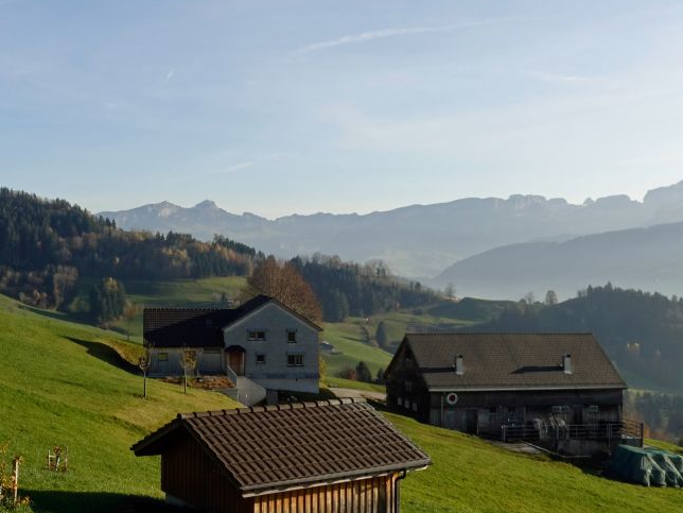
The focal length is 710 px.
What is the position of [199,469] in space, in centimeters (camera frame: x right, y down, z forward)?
(-458, 690, 2285)

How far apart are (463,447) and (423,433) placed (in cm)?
470

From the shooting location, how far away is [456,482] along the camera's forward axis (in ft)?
147

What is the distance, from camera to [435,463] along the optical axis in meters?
48.3

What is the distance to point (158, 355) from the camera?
248 feet

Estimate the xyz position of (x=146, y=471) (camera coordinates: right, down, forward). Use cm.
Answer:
(-941, 1038, 3415)

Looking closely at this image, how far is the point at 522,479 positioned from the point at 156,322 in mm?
44655

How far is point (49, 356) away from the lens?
57.6 m

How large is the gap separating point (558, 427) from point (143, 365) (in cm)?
4154

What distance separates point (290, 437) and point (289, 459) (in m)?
1.11

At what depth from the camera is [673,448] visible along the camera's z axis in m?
79.0

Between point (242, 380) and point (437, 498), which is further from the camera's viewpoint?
point (242, 380)

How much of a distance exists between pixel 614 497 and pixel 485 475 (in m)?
8.96

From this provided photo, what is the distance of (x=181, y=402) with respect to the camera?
2189 inches

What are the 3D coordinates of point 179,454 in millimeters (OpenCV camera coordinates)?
(-5449, 6656, 23818)

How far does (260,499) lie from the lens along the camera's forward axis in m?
21.3

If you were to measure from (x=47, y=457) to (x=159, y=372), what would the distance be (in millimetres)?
45555

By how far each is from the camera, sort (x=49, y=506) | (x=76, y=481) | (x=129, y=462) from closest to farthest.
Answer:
(x=49, y=506) → (x=76, y=481) → (x=129, y=462)

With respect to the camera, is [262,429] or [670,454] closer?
[262,429]

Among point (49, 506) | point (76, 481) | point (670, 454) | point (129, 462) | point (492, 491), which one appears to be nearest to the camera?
point (49, 506)

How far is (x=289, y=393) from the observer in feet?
255

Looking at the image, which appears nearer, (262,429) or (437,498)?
(262,429)

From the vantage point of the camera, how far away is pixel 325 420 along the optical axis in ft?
81.0
